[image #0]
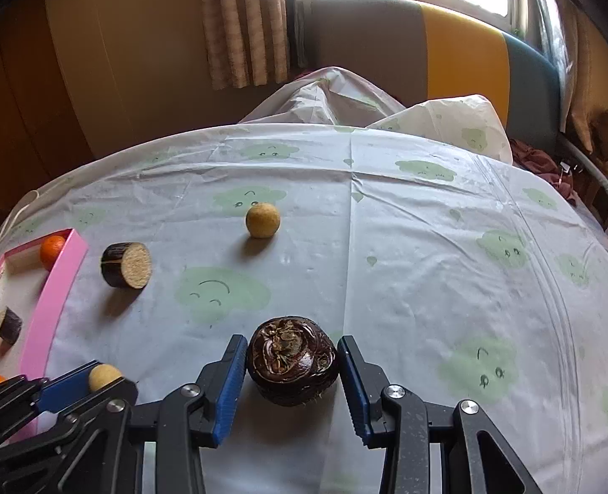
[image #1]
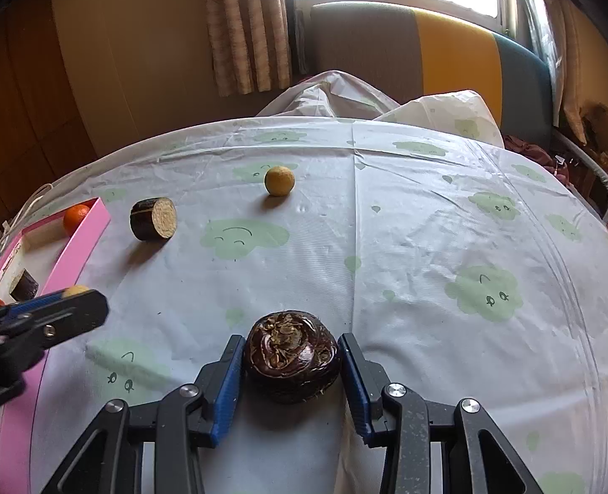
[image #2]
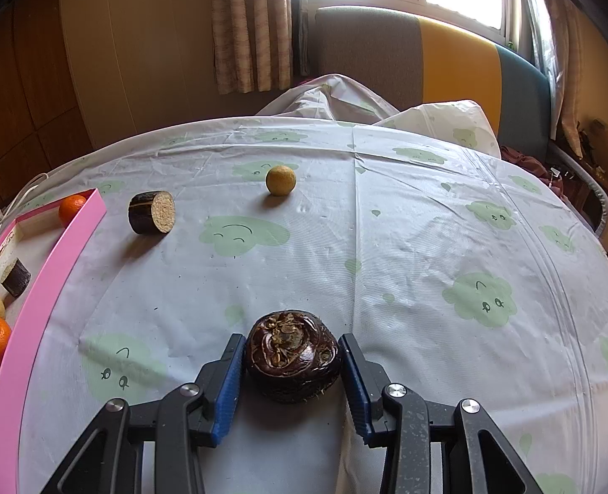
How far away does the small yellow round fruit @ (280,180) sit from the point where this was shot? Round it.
21 centimetres

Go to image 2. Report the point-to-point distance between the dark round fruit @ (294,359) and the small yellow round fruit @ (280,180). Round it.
15 centimetres

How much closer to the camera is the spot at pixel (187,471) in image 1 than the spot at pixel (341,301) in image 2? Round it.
10 centimetres

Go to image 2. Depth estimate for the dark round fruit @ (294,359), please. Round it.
9 centimetres

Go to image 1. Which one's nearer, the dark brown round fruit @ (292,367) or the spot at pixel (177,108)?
the dark brown round fruit @ (292,367)

